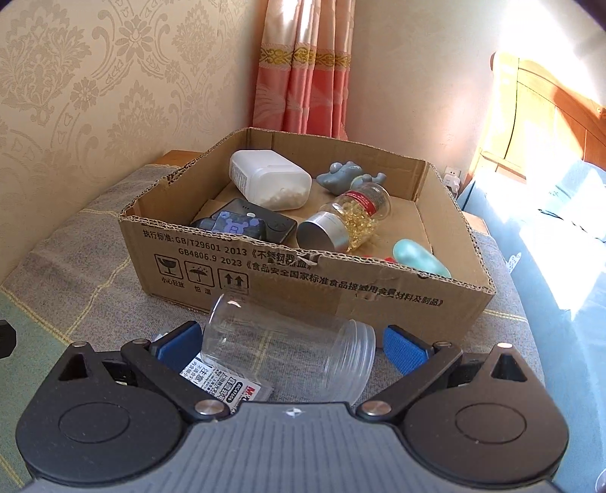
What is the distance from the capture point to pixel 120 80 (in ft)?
0.939

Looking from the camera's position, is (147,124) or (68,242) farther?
(147,124)

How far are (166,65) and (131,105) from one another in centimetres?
10.9

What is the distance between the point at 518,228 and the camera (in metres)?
0.659

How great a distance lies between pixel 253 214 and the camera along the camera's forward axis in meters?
0.246

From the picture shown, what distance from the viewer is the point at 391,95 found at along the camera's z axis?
3.573ft

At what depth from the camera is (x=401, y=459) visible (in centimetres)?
4.0

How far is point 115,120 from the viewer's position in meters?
0.312

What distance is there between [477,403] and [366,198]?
0.201 meters

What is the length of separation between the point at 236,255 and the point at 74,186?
0.297 meters

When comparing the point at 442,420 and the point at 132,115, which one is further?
the point at 132,115

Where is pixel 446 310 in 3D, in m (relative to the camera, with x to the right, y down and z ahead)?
(0.093, 0.031, 0.152)

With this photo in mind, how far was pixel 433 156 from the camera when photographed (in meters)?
1.216

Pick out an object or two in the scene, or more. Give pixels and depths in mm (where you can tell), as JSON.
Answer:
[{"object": "small flat labelled packet", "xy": [231, 383], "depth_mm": 156}, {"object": "bed", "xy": [560, 212]}, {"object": "grey toy", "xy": [347, 176], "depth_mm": 308}, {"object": "white bottle", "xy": [269, 184], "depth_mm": 264}, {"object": "clear plastic jar", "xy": [287, 347]}, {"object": "cardboard box", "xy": [303, 280], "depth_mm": 160}]

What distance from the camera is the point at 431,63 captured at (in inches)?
36.84

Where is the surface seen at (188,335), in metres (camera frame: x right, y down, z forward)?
(-0.044, 0.032, 0.112)

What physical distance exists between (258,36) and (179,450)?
3.012ft

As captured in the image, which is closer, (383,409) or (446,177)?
(383,409)
